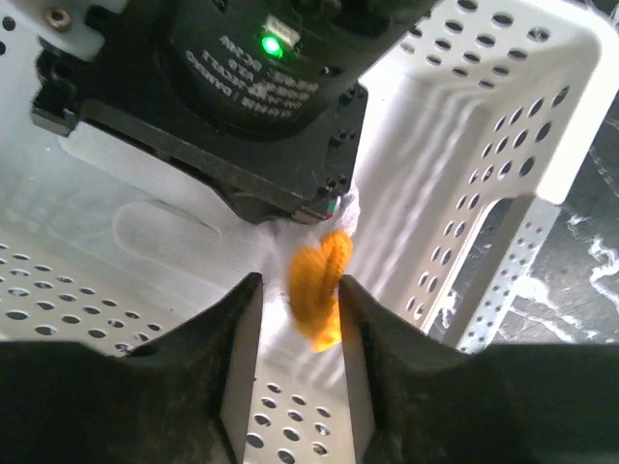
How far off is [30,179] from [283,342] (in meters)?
0.186

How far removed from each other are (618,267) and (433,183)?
0.374 ft

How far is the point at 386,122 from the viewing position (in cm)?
21.6

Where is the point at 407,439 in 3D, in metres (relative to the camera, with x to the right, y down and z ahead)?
(0.017, 0.033, 0.060)

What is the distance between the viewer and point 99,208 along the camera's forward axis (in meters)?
0.226

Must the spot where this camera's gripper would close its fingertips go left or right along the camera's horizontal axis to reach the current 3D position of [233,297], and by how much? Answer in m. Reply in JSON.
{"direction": "left", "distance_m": 0.020}

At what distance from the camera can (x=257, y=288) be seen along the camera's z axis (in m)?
0.131

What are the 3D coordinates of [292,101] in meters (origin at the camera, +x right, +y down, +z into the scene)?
(-0.002, -0.034, 0.095)

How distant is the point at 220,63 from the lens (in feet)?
0.285

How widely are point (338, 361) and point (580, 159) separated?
0.156 metres

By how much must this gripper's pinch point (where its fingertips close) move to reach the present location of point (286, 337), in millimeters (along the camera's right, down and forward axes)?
(-8, 42, 75)

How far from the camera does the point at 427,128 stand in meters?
0.215

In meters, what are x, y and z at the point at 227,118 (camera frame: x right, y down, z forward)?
(-0.020, -0.032, 0.104)

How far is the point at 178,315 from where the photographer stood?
229 millimetres

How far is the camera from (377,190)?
21.9cm

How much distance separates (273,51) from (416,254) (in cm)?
16.4

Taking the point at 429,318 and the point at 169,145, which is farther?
the point at 429,318

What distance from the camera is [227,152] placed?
0.110 metres

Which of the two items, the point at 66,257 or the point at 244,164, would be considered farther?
the point at 66,257

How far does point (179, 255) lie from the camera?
21.6 cm

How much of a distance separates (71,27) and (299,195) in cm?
7.5

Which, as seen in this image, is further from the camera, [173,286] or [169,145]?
[173,286]

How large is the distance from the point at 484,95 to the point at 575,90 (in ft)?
0.224

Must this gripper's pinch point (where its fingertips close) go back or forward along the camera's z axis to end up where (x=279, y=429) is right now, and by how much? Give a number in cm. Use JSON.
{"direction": "forward", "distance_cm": 2.5}

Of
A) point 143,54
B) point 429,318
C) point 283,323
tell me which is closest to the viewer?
point 143,54

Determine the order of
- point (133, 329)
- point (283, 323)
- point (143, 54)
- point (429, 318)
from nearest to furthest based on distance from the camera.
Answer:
point (143, 54), point (429, 318), point (133, 329), point (283, 323)

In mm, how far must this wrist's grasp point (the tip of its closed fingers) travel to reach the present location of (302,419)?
85
